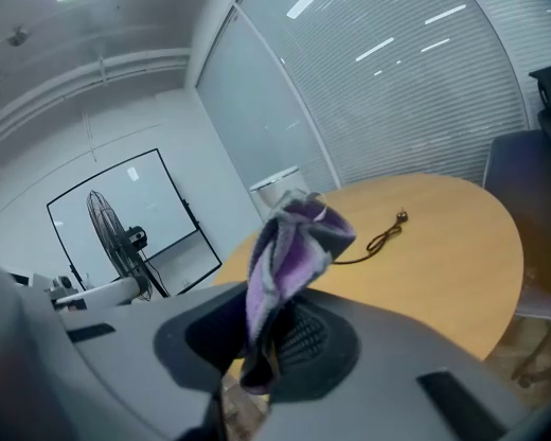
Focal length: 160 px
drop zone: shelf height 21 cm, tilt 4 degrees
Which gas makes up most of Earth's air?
Nitrogen
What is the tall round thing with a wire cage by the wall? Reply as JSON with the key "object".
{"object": "fan"}
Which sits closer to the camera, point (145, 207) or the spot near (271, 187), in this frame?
The spot near (271, 187).
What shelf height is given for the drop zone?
The shelf height given is 21 cm.
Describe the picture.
A gripper holds up a purple and grey cloth near a round wooden table with a black cable on it, in a room with a whiteboard, a fan and glass panels with blinds.
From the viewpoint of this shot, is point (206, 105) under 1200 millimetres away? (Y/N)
N.
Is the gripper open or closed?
Closed on something
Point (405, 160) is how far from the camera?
About 674 millimetres.
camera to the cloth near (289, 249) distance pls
About 74 millimetres.
